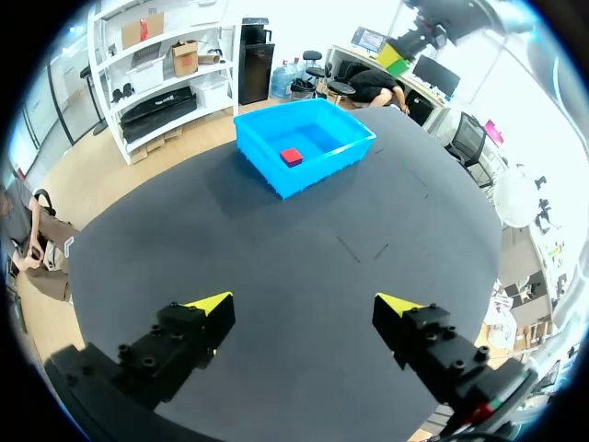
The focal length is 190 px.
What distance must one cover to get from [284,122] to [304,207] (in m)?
0.203

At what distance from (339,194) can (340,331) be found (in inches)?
8.79

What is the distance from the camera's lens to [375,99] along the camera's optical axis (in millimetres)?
1589

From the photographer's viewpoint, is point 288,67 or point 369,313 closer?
point 369,313

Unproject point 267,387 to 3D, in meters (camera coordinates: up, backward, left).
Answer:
(-0.195, -0.170, 0.044)

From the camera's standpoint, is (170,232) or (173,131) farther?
(173,131)

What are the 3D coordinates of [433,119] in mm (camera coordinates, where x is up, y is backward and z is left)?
(1311, -1730, -1601)

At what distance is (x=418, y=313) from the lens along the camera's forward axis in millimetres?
72

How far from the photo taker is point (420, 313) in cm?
7.2

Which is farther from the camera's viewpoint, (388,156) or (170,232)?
(388,156)

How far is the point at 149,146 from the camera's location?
1.168 meters

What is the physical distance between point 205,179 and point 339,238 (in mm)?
248

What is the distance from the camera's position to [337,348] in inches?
8.32

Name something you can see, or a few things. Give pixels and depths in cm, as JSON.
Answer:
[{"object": "box", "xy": [317, 171], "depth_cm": 30.7}]

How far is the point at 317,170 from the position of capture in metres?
0.301

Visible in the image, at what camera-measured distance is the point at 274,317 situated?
21.9 centimetres

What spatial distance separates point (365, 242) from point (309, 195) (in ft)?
0.396

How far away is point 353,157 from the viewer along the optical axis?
1.189 feet
